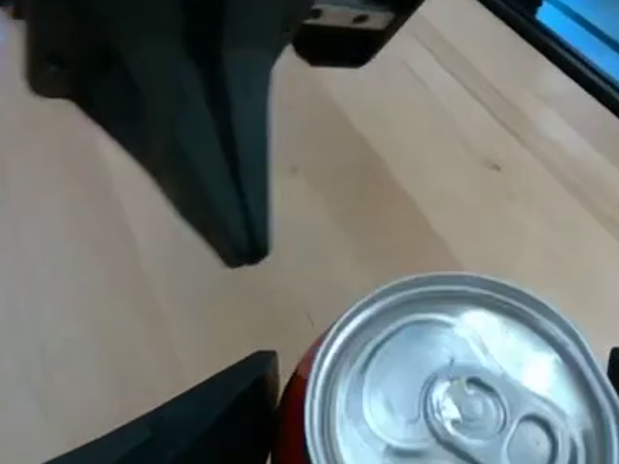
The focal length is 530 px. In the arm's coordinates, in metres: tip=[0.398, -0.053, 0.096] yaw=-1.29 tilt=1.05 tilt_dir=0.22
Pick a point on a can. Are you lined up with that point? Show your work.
Can: at (453, 456)
Where the gripper would land if lowered straight down: (429, 372)
Gap right in the picture ≈ -0.001 m
Gap up in the picture ≈ -0.025 m
Picture right, in the arm's axes = (cos(yaw), sin(yaw)) = (cos(-1.29), sin(-1.29)) = (0.277, -0.961)
Picture up, in the arm's axes = (-sin(yaw), cos(yaw)) = (0.961, 0.277)
Move = gap right × picture right + gap up × picture up = -0.001 × (0.277, -0.961) + (-0.025) × (0.961, 0.277) = (-0.024, -0.006) m
Goal = tip + move = (0.398, -0.053) + (-0.024, -0.006) = (0.374, -0.059) m
Distance to move = √((-0.024)² + (-0.006)²) = 0.025 m
Lined up (within 0.02 m)? 0.025 ≥ 0.02, so no
